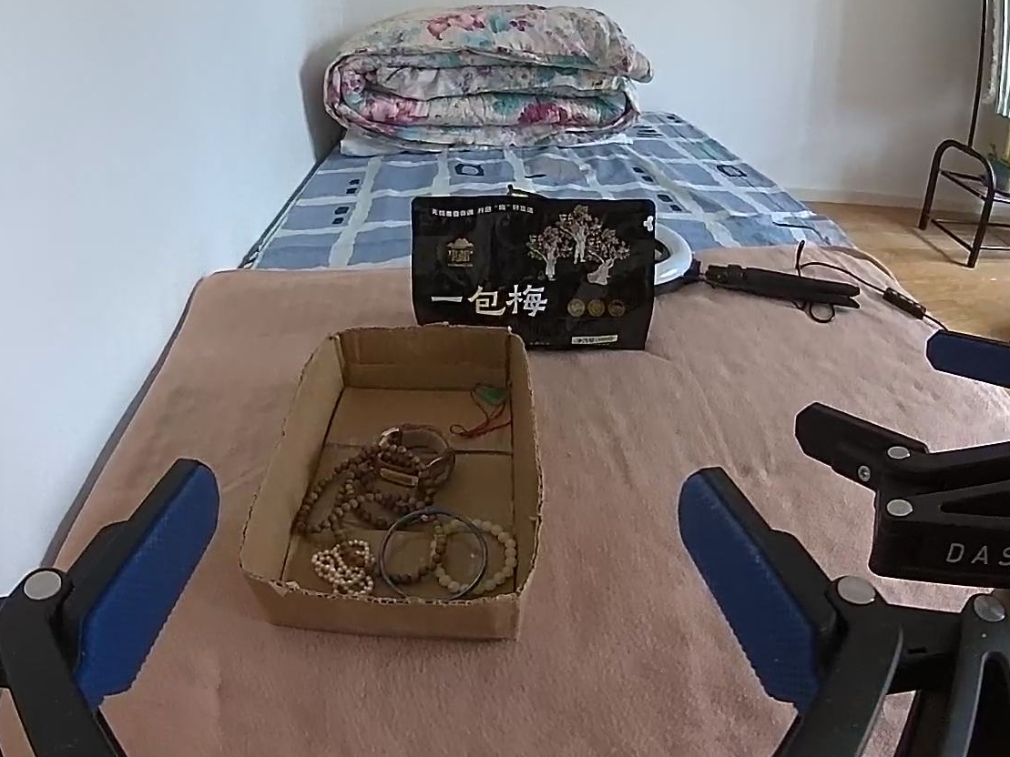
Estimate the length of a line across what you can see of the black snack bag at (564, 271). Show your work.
Actual size ≈ 23.5 cm
Opposite edges: (411, 264), (653, 276)
Apparent size = √((653 − 411)² + (276 − 264)²) = 242 px
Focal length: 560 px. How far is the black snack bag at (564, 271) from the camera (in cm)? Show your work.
Depth = focal length × actual size ÷ apparent size = 560 × 23.5 ÷ 242 = 54.4 cm
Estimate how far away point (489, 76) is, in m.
1.178
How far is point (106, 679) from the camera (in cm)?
6.1
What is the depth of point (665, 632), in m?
0.285
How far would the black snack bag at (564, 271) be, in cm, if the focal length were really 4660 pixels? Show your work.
Depth = focal length × actual size ÷ apparent size = 4660 × 23.5 ÷ 242 = 452.5 cm
